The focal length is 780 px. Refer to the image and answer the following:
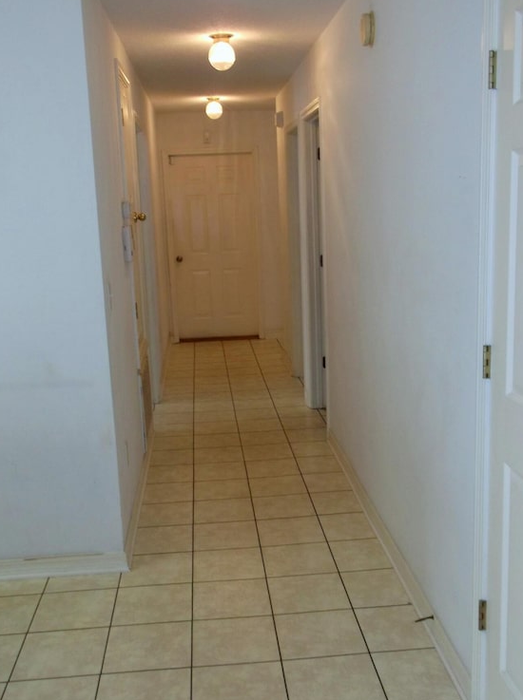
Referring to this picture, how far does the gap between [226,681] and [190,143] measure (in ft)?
21.1

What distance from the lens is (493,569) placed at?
2085mm

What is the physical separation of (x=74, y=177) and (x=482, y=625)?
2.12m

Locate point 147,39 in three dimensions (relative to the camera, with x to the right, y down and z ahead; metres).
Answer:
(-0.61, -1.67, 4.19)

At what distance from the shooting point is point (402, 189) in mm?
2821

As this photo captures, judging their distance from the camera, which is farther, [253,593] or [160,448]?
[160,448]

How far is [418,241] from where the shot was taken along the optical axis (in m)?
2.64

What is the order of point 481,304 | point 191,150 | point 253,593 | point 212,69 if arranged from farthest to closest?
point 191,150, point 212,69, point 253,593, point 481,304

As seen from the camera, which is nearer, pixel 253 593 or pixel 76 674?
pixel 76 674

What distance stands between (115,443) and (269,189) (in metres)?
5.22

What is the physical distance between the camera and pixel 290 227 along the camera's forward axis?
645cm

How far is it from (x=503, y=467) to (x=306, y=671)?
997mm

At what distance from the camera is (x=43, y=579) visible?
319 centimetres

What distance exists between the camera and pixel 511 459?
194 cm

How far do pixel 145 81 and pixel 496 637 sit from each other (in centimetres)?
470

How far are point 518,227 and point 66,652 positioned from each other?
2015 millimetres

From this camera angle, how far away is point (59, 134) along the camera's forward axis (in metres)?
2.94

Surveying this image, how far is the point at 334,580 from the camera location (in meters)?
3.07

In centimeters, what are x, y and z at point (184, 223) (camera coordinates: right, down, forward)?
(-83, -135, 829)

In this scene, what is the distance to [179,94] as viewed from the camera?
20.9ft

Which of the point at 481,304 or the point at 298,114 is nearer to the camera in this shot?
the point at 481,304

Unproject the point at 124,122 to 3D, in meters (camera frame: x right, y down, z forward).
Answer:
(-0.75, -1.25, 4.26)

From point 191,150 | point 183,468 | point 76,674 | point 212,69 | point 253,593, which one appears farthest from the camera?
point 191,150
